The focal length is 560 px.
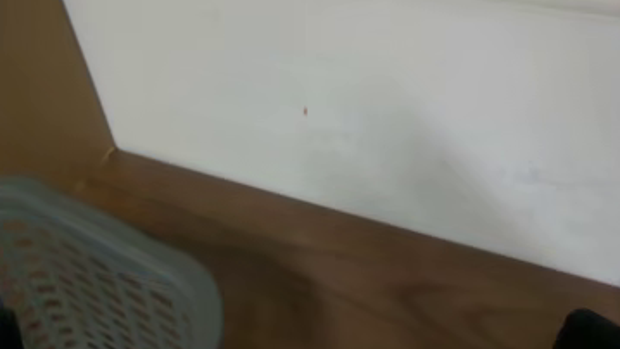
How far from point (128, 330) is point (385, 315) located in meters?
0.312

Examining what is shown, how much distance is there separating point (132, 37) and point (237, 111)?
17.2cm

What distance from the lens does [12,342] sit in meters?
0.095

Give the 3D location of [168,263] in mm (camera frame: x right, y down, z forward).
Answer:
(-106, 66, 419)

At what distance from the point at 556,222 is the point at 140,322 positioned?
485 millimetres

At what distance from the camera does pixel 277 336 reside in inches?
26.99

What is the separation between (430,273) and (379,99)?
24.5 cm

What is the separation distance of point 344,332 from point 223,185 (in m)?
0.301

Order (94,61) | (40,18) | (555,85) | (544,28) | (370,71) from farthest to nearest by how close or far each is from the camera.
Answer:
(94,61) → (40,18) → (370,71) → (555,85) → (544,28)

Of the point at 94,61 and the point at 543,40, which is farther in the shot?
the point at 94,61

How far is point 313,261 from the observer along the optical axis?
2.490 ft

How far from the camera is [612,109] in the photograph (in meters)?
0.552

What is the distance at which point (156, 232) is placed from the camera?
31.62 inches

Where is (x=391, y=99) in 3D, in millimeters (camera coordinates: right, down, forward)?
(92, -86, 643)

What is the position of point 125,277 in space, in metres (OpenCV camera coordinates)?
(-0.152, 0.084, 0.460)

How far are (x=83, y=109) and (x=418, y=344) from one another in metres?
0.578

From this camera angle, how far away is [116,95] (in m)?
0.829

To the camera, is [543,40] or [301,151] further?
[301,151]

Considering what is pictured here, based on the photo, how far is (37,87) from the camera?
2.399ft

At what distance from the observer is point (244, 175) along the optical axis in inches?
33.42

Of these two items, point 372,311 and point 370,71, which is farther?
point 372,311

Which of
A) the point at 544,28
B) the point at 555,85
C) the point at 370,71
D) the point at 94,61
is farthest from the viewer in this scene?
the point at 94,61

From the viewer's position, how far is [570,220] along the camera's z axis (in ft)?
2.202
